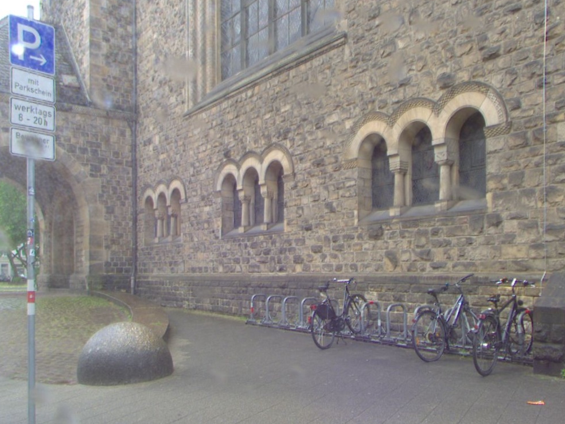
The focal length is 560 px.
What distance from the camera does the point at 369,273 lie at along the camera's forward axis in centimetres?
1098

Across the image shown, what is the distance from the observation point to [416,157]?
10.8 m

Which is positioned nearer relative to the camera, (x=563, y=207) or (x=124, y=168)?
(x=563, y=207)

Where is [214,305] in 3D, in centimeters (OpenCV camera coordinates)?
(-191, 250, 1545)

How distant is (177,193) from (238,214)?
10.8 ft

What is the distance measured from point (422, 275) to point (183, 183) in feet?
31.4

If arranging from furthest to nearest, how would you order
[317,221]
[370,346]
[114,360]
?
1. [317,221]
2. [370,346]
3. [114,360]

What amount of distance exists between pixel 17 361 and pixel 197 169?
29.6 feet

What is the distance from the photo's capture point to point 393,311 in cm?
1019

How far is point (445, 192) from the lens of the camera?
9.83 meters

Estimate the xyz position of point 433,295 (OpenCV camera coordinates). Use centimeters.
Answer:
(221, 118, 824)

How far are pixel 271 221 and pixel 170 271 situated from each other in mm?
5475

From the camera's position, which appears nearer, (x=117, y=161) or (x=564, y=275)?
(x=564, y=275)

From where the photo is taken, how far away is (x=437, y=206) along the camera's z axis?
32.4 feet

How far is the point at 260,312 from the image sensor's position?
13.6m

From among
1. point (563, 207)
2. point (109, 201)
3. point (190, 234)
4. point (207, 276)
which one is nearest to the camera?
point (563, 207)

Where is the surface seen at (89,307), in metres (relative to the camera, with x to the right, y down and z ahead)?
(-5.55, 2.63, 15.81)

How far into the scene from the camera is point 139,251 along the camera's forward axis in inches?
792

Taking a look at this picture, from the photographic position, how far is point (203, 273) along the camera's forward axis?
16.3 metres

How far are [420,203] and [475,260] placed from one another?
1.77 metres

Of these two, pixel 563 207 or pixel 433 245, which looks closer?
pixel 563 207

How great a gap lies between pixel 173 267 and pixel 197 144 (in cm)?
383

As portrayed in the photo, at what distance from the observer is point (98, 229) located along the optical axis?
19.6m
